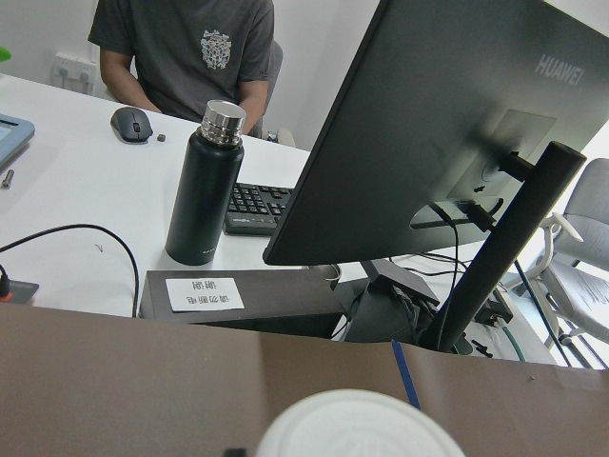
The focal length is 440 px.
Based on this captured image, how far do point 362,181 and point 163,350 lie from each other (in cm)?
23.9

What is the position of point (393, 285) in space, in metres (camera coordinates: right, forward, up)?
(0.129, 0.648, -0.086)

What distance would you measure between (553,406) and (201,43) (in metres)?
1.151

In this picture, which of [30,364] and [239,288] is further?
[239,288]

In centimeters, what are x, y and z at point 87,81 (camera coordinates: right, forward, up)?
(-100.4, 201.8, 66.9)

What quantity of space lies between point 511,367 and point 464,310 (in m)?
0.084

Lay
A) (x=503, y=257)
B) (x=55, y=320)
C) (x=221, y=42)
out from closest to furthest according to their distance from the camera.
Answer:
(x=55, y=320) < (x=503, y=257) < (x=221, y=42)

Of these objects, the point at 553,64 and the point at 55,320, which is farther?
the point at 553,64

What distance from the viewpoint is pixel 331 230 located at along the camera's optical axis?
1.527ft

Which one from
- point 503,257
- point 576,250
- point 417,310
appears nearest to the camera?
point 503,257

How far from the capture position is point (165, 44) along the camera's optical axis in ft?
3.920

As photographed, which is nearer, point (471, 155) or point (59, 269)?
point (471, 155)

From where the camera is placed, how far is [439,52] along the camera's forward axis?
0.364 m

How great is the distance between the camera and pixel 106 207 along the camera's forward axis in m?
0.664

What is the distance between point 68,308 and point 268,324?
22.8 cm

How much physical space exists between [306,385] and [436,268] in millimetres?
502

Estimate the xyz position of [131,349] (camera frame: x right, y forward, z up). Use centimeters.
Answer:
(-14.4, 36.4, -10.2)

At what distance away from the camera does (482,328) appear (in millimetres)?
728

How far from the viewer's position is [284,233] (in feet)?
1.440

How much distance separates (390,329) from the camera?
0.590m

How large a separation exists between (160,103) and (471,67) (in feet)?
3.419

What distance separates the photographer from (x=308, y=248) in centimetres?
47.0

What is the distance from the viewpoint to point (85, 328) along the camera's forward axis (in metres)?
0.365
